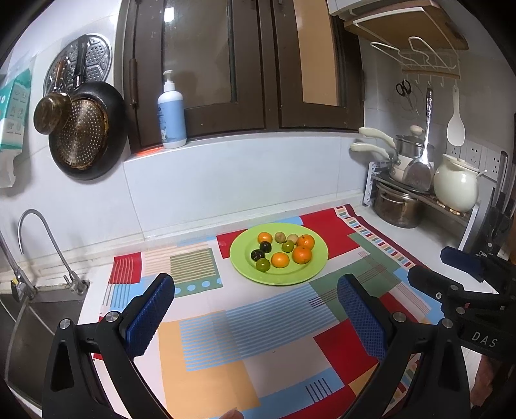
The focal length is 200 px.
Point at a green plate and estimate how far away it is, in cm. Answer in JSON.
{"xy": [292, 274], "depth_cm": 37.6}
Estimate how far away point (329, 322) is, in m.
0.281
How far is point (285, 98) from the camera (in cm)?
48.0
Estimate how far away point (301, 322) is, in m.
0.289
